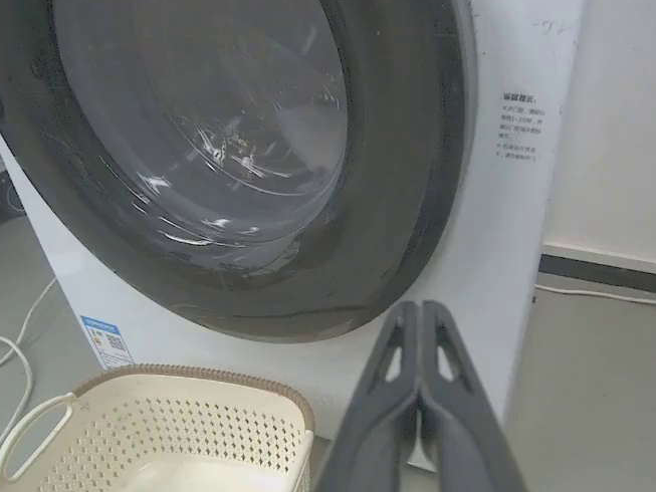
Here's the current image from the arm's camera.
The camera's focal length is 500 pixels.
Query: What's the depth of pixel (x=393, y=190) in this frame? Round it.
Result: about 35 centimetres
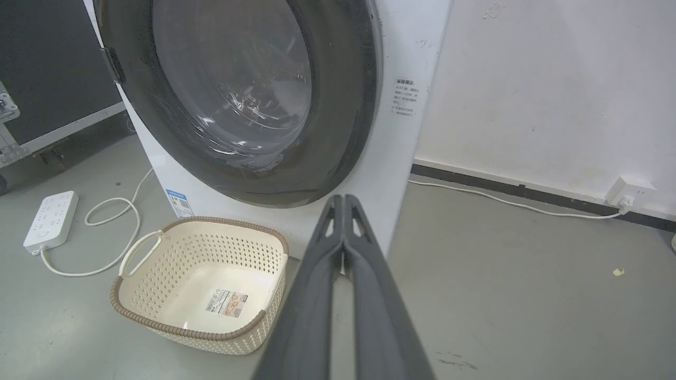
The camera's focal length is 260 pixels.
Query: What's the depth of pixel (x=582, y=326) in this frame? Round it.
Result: about 56 centimetres
